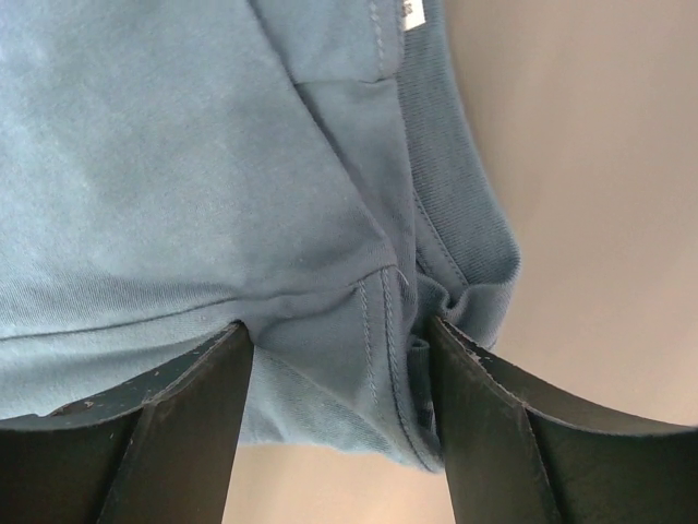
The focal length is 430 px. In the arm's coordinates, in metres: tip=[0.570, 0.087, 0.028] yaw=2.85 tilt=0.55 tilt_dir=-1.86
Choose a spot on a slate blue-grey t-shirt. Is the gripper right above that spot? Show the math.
Slate blue-grey t-shirt: pixel (257, 163)
Where the gripper would land: (338, 323)
Gap right in the image ≈ -0.023 m
Gap up in the image ≈ 0.055 m
Image right, in the arm's axes = (cos(yaw), sin(yaw)) = (cos(2.85), sin(2.85)) = (-0.958, 0.287)
Image up, in the arm's axes = (-sin(yaw), cos(yaw)) = (-0.287, -0.958)
Move = gap right × image right + gap up × image up = -0.023 × (-0.958, 0.287) + 0.055 × (-0.287, -0.958) = (0.006, -0.059) m
New position = tip + move = (0.570, 0.087) + (0.006, -0.059) = (0.576, 0.028) m
Distance to move = √(0.006² + (-0.059)²) = 0.059 m
Lined up (within 0.02 m)? 0.059 ≥ 0.02, so no
